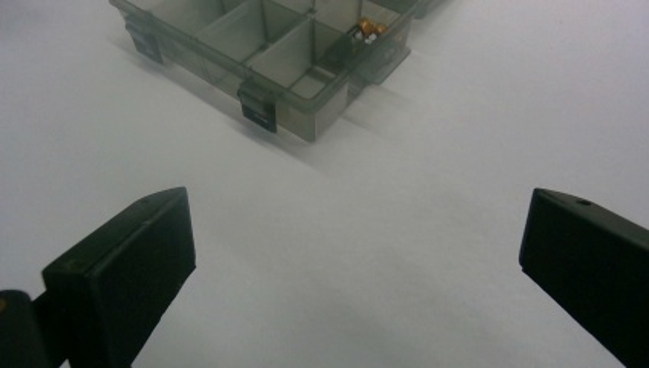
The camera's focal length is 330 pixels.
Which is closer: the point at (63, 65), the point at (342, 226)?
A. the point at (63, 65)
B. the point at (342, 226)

B

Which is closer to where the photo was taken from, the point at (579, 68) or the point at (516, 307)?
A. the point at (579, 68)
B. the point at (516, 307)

B

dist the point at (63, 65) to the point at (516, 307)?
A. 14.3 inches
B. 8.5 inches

A

